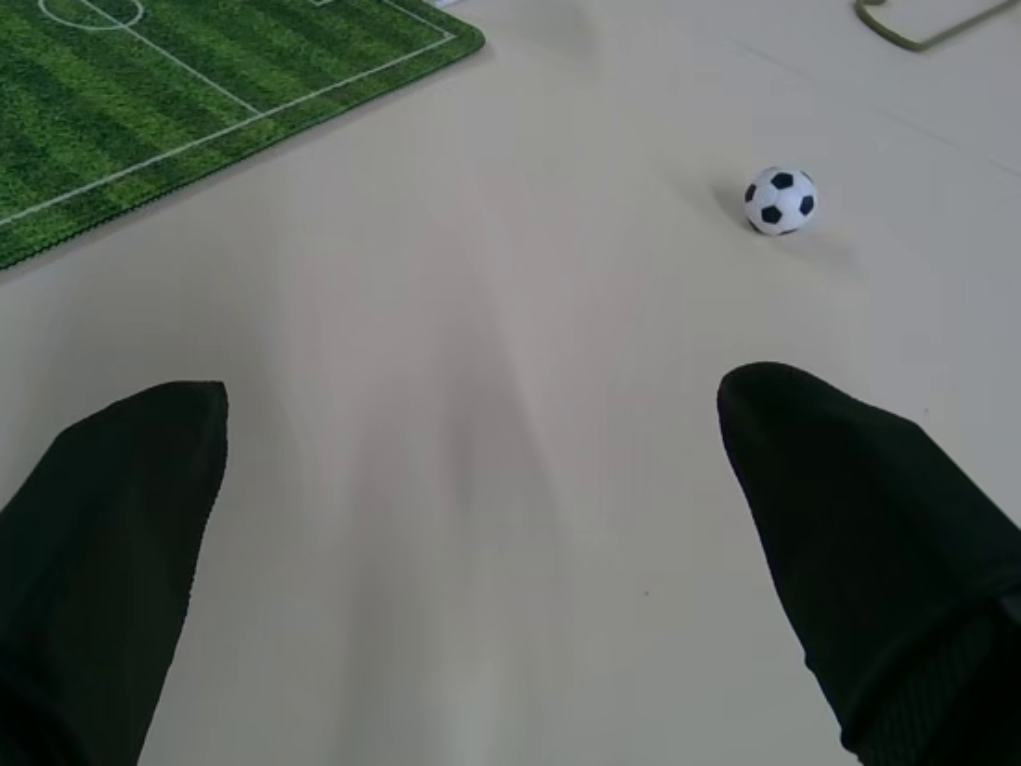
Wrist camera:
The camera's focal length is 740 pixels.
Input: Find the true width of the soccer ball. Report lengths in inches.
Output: Around 1.0 inches.
